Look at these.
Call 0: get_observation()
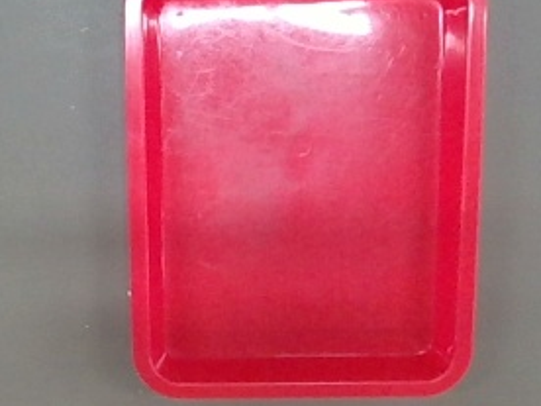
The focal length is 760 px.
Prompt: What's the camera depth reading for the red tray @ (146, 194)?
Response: About 56.5 centimeters.

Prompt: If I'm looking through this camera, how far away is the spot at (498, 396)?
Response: About 64.3 centimeters.

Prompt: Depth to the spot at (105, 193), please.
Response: About 59.3 centimeters.

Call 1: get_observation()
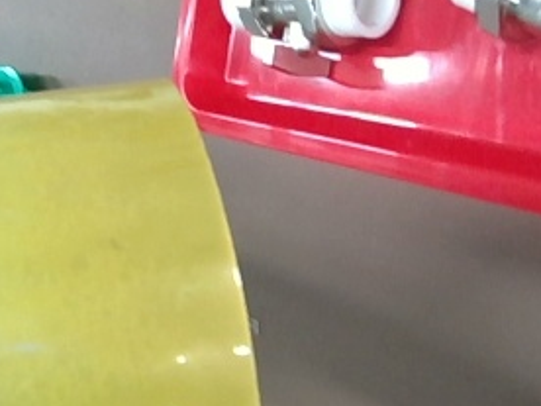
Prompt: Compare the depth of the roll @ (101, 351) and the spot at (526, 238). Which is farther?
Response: The spot at (526, 238).

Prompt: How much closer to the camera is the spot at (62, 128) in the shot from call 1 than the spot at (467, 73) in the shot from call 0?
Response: 38.6 centimeters.

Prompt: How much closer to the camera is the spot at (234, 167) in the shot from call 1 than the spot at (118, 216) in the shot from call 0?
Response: 9.3 centimeters.

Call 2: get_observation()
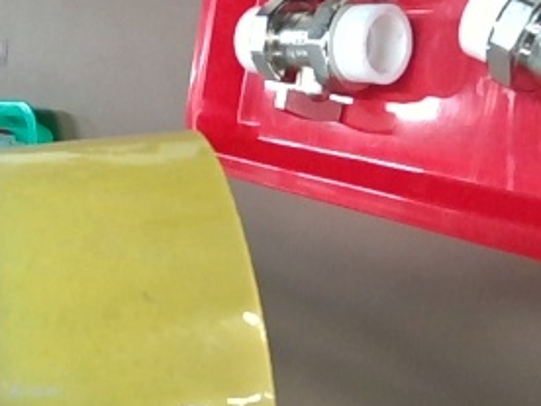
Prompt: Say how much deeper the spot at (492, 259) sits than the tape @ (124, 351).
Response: About 21.8 centimeters.

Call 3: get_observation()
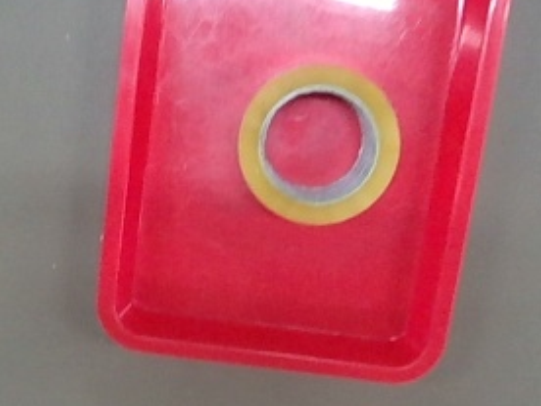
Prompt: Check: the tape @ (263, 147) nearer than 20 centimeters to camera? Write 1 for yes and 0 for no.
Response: 0

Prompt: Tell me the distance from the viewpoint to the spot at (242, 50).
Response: About 56.4 centimeters.

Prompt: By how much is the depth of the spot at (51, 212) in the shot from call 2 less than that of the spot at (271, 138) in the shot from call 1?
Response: 27.5 centimeters.

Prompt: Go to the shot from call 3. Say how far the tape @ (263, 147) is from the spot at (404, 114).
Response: About 10.8 centimeters.

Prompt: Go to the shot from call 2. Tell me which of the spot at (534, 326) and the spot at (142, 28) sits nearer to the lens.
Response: The spot at (534, 326).

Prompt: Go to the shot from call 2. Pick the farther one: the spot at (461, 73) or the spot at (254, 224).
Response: The spot at (254, 224).

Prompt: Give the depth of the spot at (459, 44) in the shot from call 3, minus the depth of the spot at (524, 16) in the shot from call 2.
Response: 24.7 centimeters.

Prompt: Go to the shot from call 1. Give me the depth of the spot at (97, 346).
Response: About 16.5 centimeters.

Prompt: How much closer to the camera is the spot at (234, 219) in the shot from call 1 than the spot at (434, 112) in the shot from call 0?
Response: 9.6 centimeters.

